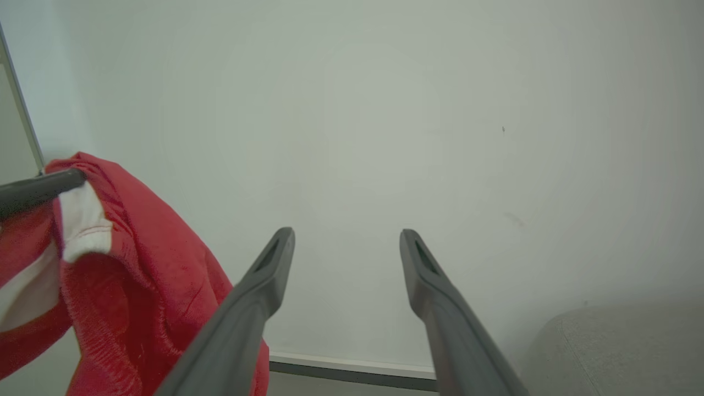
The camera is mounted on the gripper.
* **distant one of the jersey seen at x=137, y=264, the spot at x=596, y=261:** spot at x=596, y=261
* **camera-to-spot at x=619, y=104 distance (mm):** 387
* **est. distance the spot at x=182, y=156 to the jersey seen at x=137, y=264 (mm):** 536
